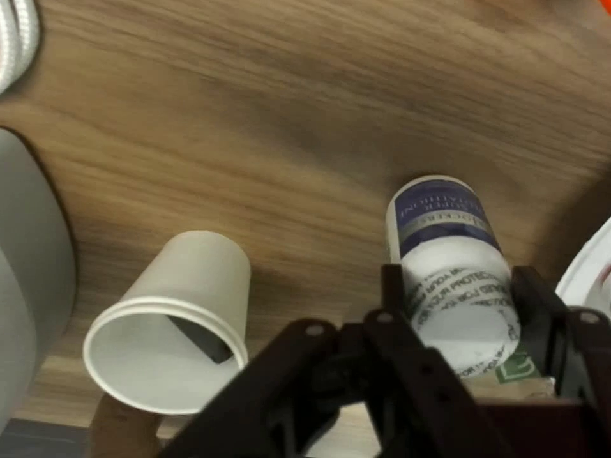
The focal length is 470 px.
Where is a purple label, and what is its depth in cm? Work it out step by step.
Position in the image: (446, 214)
Edge pixels: (396, 220), (484, 213)
Apparent size = sqrt((484 - 396)^2 + (220 - 213)^2) = 88 px
Physical size ≈ 3.7 cm
Distance = focal length * physical size / apparent size = 470 * 3.7 / 88 = 19.8 cm
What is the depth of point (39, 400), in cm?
28.9
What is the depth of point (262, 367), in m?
0.103
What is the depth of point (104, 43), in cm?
18.2
